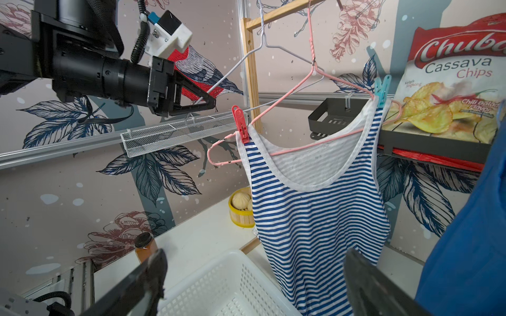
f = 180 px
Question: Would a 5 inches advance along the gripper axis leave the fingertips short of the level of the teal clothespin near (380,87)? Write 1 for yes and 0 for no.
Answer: 1

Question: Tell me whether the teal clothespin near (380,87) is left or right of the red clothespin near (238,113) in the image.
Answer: Right.

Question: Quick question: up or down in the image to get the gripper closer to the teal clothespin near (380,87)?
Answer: Up.

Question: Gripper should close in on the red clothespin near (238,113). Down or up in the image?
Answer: Up.

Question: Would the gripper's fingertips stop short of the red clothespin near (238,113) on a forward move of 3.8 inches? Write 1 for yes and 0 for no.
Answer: 1

